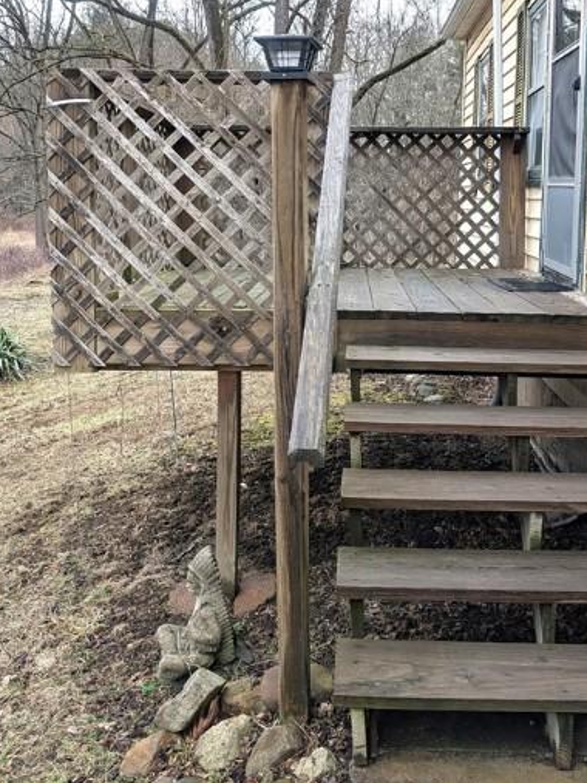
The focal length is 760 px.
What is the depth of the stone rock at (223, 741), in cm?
243.8
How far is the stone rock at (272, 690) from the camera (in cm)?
268.0
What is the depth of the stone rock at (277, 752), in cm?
235.4
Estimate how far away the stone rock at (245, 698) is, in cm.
268.4
